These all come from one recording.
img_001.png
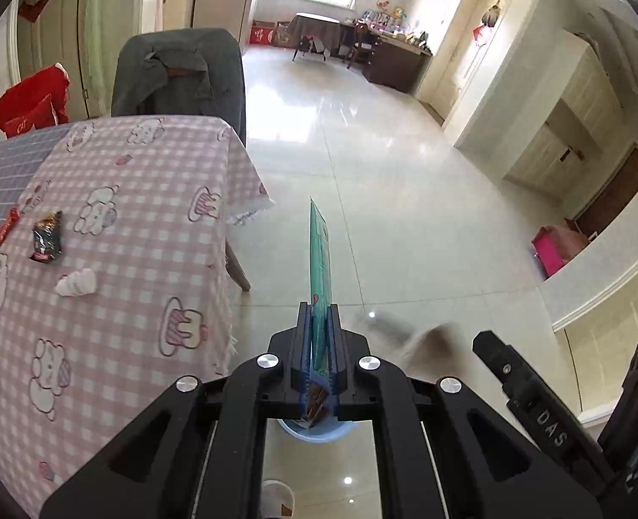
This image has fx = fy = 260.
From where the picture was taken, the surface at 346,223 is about 4.3 feet away.
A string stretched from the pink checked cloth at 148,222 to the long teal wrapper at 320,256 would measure 0.7 feet.
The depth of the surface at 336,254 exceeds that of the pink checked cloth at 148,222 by 3.1 feet.
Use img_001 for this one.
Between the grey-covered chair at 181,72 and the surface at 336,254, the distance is 3.3 feet.
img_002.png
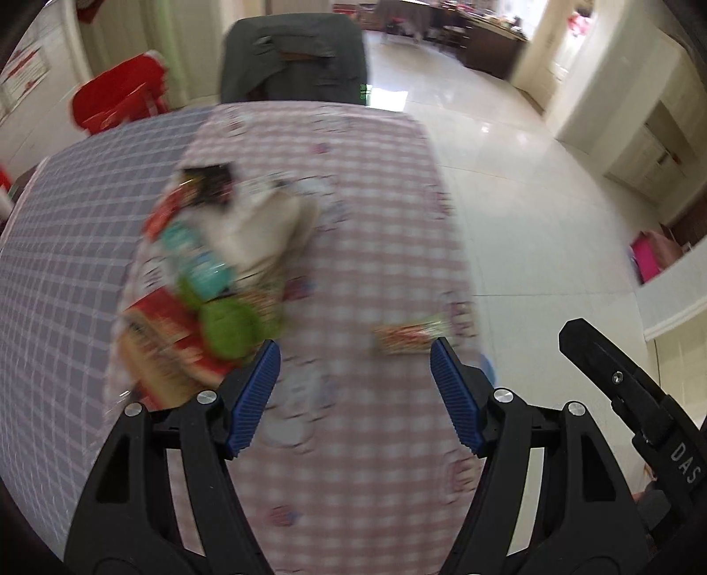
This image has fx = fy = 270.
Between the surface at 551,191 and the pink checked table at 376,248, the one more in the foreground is the pink checked table at 376,248.
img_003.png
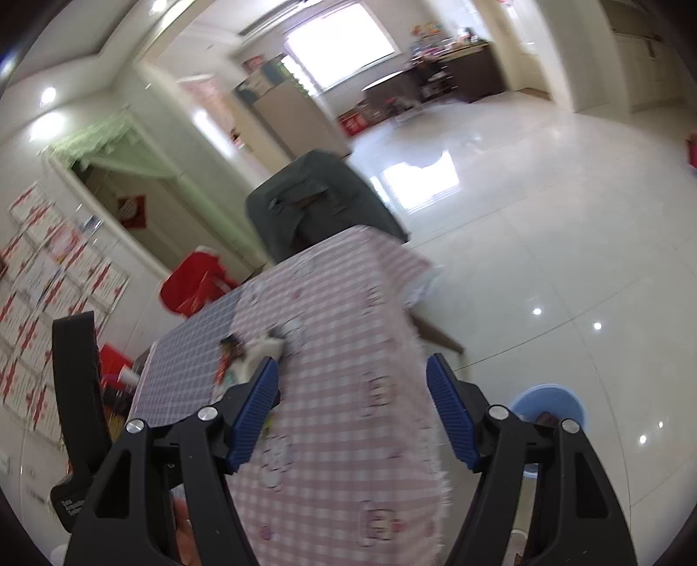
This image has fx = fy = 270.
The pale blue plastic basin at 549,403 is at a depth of 1.8 feet.
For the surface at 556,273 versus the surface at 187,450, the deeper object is the surface at 556,273.
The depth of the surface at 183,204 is 6.4 feet.
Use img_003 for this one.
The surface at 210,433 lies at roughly 0.2 feet from the camera.
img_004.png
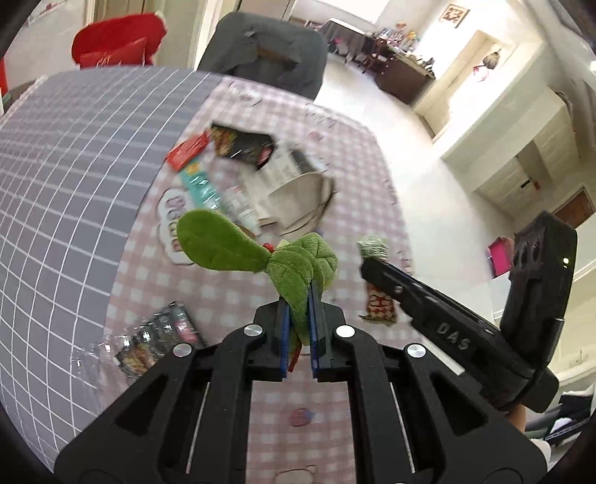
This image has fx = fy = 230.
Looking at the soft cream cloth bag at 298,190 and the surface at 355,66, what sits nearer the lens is the soft cream cloth bag at 298,190.
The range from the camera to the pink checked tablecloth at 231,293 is 0.7 feet.
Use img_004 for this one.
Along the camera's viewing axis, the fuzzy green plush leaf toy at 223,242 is 0.4 feet out.
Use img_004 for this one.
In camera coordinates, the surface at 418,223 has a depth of 5.1 feet.
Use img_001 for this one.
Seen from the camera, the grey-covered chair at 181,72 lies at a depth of 2.2 feet.
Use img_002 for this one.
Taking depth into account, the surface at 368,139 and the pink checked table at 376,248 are 0.6 feet apart.
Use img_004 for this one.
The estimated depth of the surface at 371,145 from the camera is 1.4 feet.
